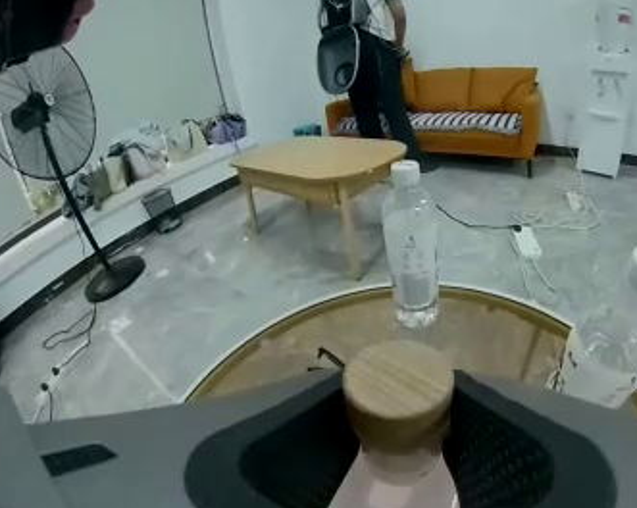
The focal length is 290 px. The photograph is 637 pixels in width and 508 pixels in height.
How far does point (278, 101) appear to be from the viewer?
115.29 inches

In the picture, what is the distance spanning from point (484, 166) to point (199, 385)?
2290 millimetres

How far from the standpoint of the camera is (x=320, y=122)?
339.5 cm

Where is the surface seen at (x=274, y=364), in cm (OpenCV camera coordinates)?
(-7.1, 16.7, 44.6)

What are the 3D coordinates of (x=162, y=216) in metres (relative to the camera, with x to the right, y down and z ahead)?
(-1.293, -0.290, 2.402)

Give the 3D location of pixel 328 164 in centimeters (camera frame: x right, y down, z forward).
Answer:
(3.1, -35.9, 116.4)

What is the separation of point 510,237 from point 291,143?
131.4 centimetres

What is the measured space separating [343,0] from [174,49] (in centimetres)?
161.9

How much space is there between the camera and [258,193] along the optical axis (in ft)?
8.39

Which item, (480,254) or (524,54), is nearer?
(480,254)

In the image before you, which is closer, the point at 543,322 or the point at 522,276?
the point at 543,322

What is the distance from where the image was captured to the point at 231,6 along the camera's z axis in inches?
87.08

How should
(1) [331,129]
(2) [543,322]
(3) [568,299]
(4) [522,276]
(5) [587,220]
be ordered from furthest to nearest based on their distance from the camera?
(1) [331,129]
(5) [587,220]
(4) [522,276]
(3) [568,299]
(2) [543,322]

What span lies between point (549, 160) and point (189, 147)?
3.04 metres

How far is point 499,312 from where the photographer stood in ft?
1.30

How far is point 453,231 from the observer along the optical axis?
136.8cm

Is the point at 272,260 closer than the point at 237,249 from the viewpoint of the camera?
Yes

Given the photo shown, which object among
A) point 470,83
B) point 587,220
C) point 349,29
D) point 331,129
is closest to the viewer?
point 587,220

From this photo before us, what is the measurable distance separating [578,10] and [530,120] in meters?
1.06

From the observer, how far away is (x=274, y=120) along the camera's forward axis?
9.778ft

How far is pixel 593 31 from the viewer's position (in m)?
1.09

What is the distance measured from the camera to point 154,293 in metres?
1.62

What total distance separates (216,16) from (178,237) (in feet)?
6.47
